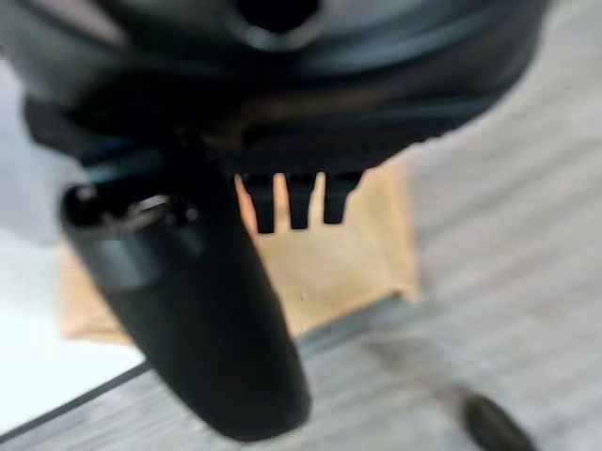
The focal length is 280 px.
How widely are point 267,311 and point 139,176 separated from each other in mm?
37

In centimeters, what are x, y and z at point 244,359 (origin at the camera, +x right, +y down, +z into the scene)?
(-1.2, 2.6, 6.0)

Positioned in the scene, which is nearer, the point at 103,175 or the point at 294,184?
the point at 103,175

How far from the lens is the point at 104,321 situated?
27.1 centimetres

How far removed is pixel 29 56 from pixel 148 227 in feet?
0.110

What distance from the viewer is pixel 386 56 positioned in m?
0.045

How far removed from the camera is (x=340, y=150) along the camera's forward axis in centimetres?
6.6

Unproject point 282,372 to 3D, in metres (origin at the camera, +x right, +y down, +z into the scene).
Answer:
(-0.004, 0.033, 0.068)

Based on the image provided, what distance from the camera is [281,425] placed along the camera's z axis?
0.072 m

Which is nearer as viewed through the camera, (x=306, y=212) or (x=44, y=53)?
(x=44, y=53)

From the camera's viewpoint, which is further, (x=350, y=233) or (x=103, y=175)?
(x=350, y=233)

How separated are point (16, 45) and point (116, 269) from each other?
0.127 feet

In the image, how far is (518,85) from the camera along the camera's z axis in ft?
2.120

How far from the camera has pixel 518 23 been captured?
5.3 cm

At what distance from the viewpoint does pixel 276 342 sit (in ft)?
0.213

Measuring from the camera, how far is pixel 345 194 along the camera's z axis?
12.2 centimetres

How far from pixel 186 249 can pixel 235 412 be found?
0.042 m

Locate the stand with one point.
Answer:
[347, 263]
